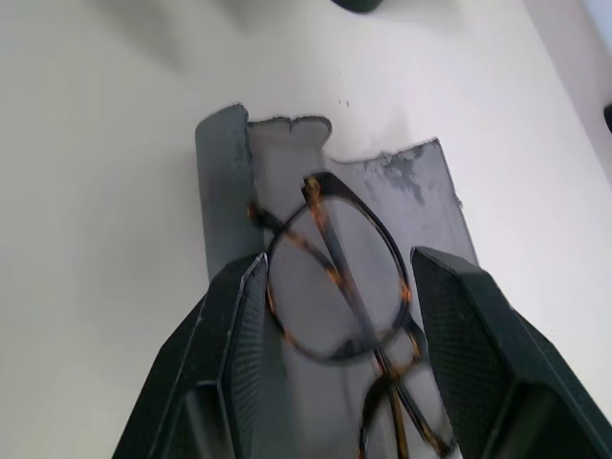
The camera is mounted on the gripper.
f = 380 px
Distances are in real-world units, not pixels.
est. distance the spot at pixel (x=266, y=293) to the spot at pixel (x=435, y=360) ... 0.05 m
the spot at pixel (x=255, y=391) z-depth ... 0.08 m
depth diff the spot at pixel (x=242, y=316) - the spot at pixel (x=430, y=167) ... -0.12 m
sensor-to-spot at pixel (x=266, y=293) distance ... 0.11 m
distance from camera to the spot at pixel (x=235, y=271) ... 0.08 m
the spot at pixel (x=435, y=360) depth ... 0.09 m
